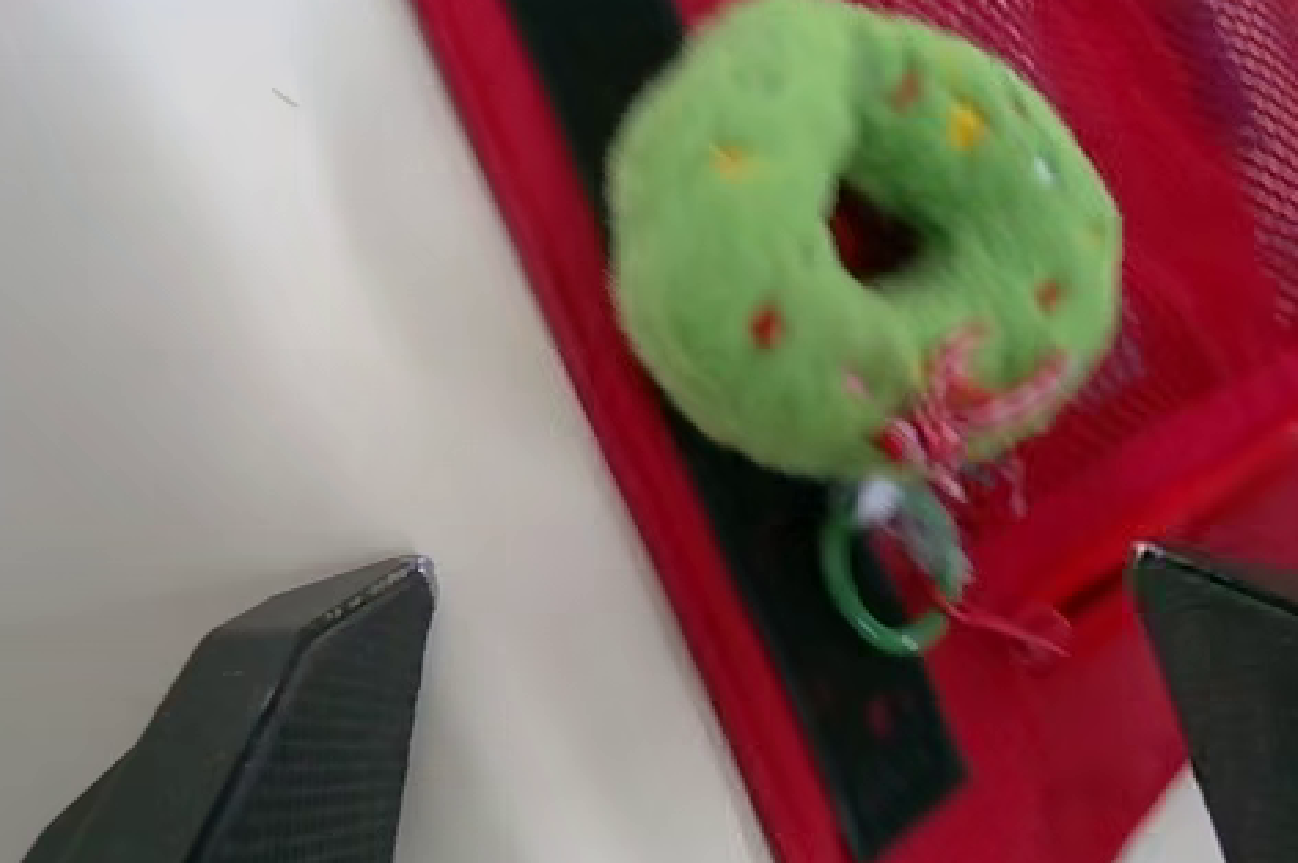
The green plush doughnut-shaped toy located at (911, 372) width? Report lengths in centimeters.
Approximately 6 cm.
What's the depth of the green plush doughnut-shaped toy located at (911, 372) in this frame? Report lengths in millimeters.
Close to 111 mm.
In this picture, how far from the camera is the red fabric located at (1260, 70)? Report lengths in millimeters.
About 222 mm from the camera.
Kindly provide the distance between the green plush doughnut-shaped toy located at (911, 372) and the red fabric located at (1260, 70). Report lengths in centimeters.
Around 16 cm.
